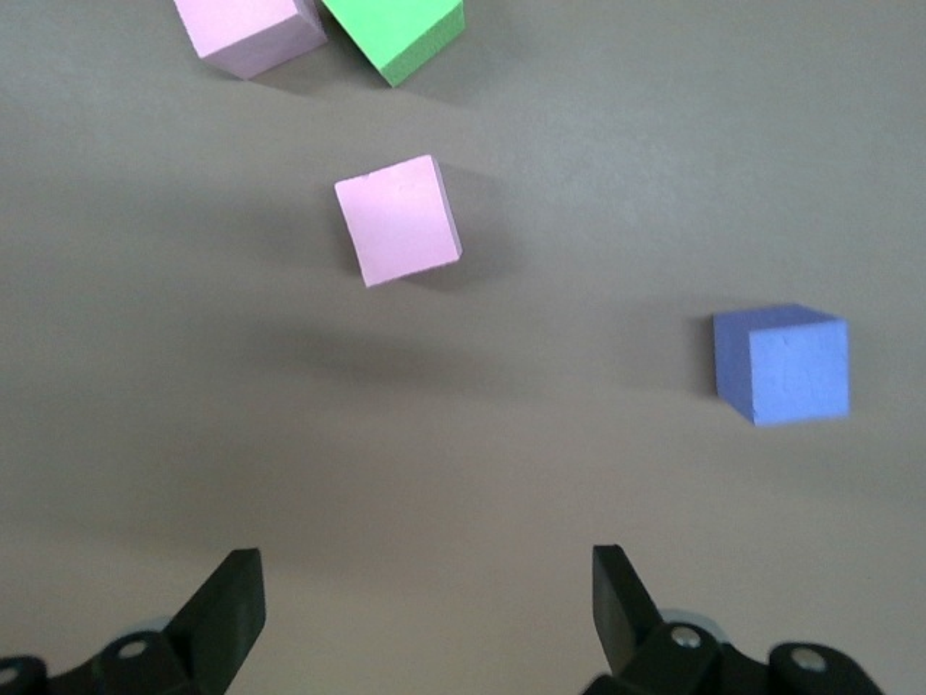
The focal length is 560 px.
When a scanner sweeps this picture from top to bottom, does it reach the green block seen at x=400, y=35 earlier than the pink block seen at x=397, y=209?
=> yes
If the image is revealed gradually from the bottom up, which of the pink block seen at x=397, y=209 or the green block seen at x=400, y=35 appears last?
=> the green block
